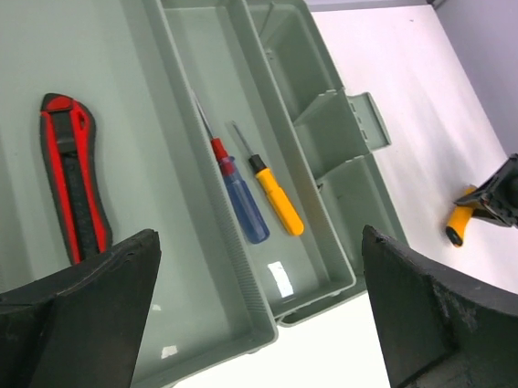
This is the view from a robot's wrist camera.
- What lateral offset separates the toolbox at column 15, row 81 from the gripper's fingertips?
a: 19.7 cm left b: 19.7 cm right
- a
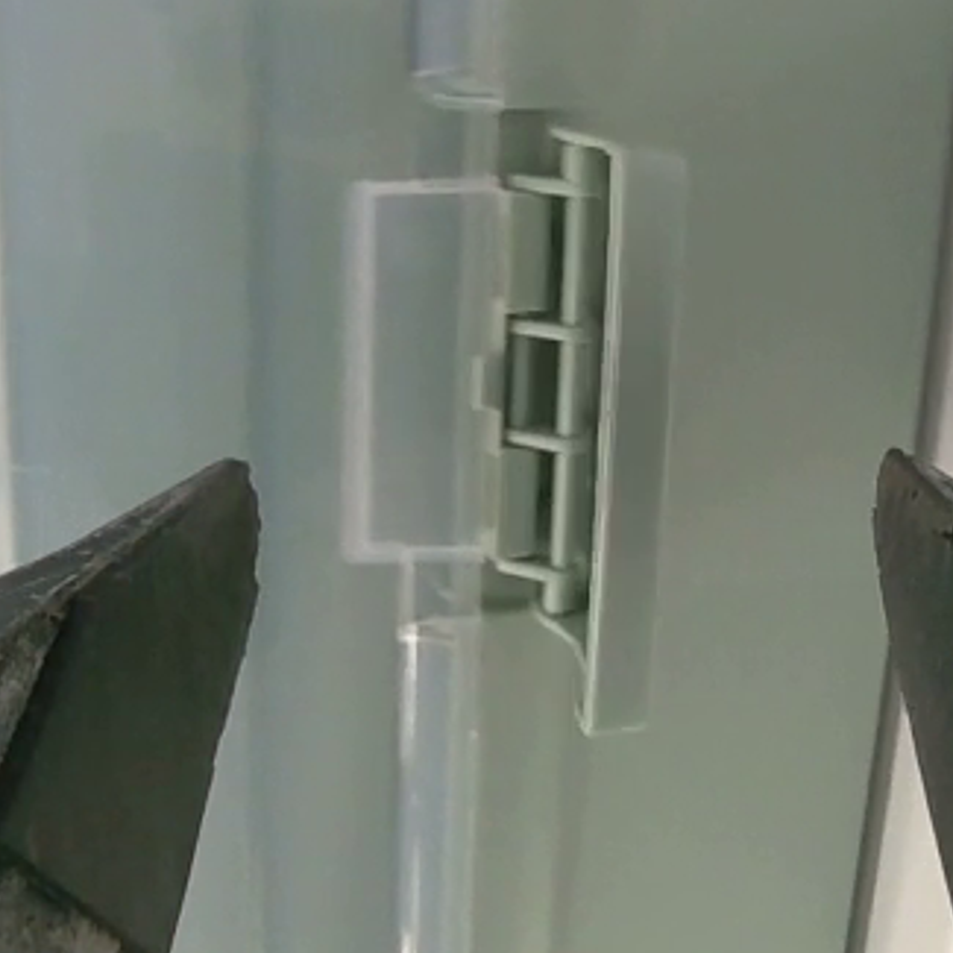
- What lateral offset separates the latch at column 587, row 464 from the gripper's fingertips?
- 0.2 cm right.
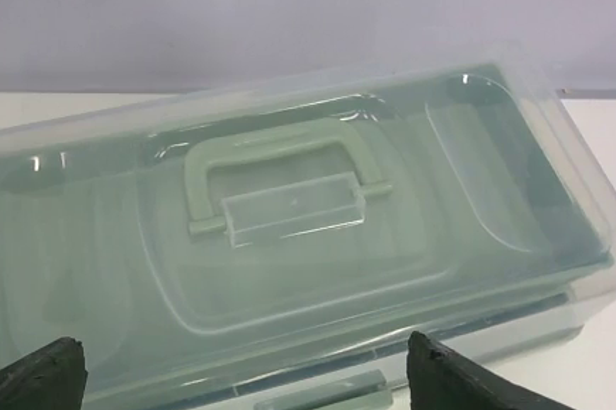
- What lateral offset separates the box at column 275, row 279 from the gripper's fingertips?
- 1.8 cm right.
